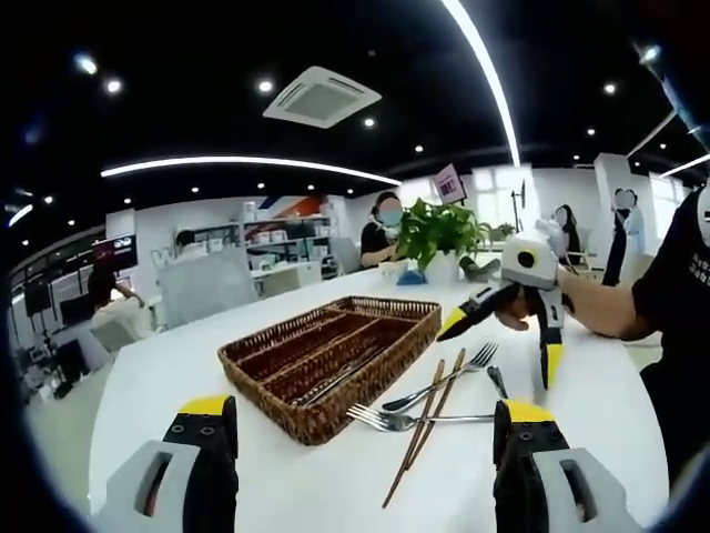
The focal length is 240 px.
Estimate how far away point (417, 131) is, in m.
3.088
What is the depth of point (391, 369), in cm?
28.7
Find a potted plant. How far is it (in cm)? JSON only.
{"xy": [437, 233], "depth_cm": 74.0}
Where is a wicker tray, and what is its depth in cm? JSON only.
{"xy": [306, 365], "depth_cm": 28.4}
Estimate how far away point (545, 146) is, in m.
2.723
